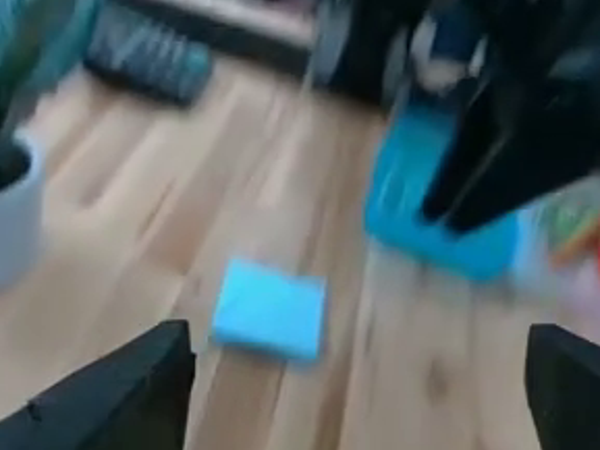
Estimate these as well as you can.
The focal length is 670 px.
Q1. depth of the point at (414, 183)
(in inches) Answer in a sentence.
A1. The range from the camera to the point at (414, 183) is 27.2 inches.

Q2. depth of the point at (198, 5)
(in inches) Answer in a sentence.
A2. The range from the camera to the point at (198, 5) is 34.4 inches.

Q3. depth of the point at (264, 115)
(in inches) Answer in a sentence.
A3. The range from the camera to the point at (264, 115) is 28.9 inches.

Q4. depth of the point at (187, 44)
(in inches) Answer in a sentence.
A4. The range from the camera to the point at (187, 44) is 32.3 inches.

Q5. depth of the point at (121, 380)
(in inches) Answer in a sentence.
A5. The range from the camera to the point at (121, 380) is 3.2 inches.

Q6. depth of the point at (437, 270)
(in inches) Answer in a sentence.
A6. The range from the camera to the point at (437, 270) is 23.3 inches.

